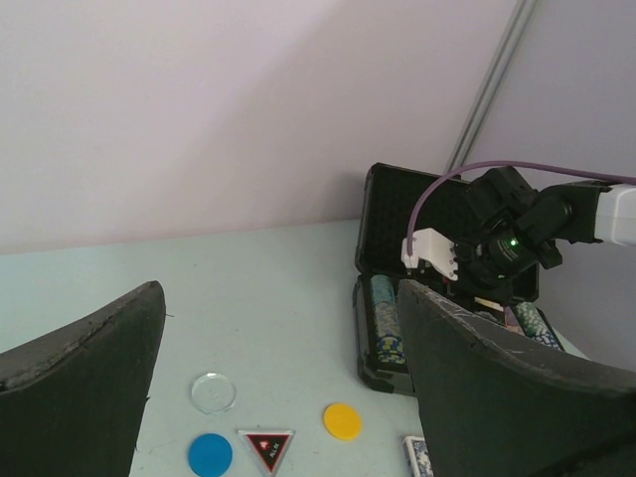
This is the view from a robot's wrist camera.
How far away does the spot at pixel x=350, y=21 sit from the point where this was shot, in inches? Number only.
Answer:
27.6
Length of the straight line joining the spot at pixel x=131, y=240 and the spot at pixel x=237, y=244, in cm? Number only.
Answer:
19.2
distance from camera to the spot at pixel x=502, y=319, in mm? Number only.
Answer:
616
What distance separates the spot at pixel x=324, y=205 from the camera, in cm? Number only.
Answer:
92.4
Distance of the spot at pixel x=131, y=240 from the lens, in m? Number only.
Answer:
0.753
